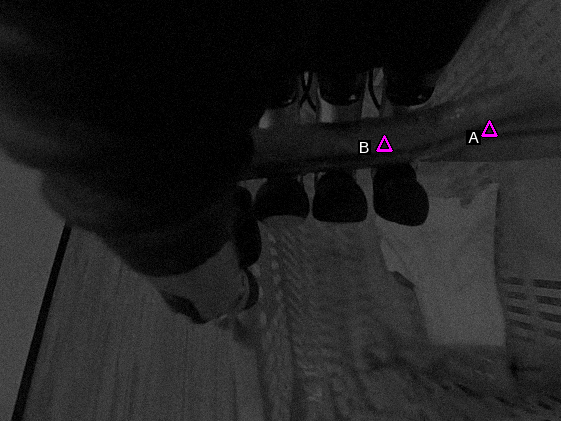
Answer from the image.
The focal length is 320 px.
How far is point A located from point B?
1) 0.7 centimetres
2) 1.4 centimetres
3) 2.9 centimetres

3

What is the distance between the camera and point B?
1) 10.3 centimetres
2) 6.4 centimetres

1

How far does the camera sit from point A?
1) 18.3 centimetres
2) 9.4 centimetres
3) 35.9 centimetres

2

